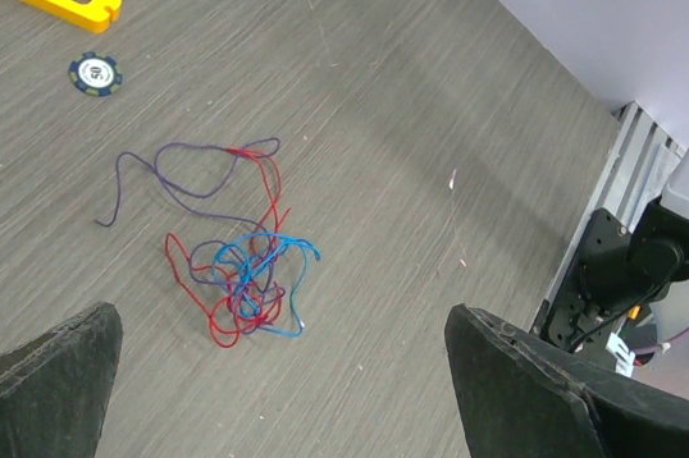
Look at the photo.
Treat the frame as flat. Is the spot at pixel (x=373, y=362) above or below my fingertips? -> Below.
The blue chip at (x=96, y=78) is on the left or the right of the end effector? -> Left.
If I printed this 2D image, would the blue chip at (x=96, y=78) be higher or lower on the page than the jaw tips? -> Higher.
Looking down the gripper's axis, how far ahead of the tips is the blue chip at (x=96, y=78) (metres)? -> 0.309 metres.
